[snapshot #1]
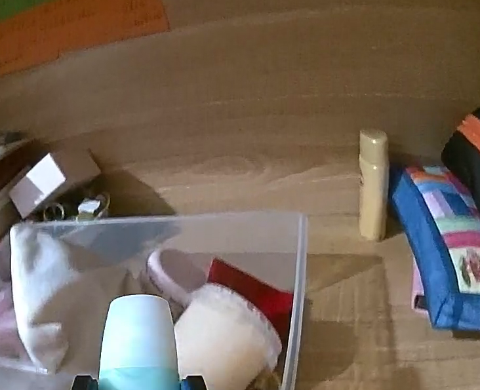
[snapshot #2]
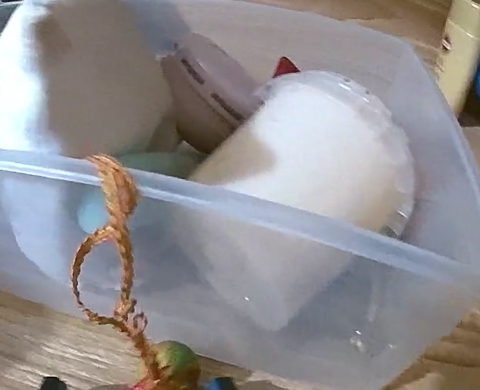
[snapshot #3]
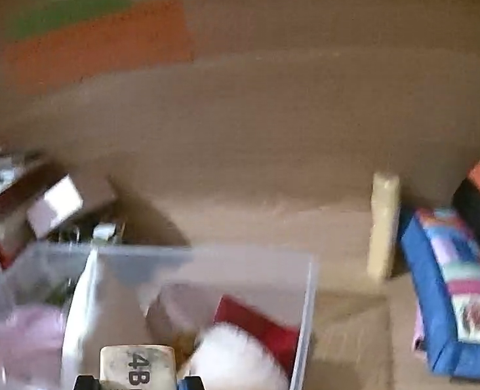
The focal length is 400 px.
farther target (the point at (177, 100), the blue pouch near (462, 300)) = the point at (177, 100)
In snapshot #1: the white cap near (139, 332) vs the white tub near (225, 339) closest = the white cap
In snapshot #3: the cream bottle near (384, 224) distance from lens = 35 centimetres
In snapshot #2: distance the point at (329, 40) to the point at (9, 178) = 17 centimetres
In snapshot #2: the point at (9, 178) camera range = 9 centimetres
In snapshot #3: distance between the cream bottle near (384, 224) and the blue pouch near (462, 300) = 11 centimetres
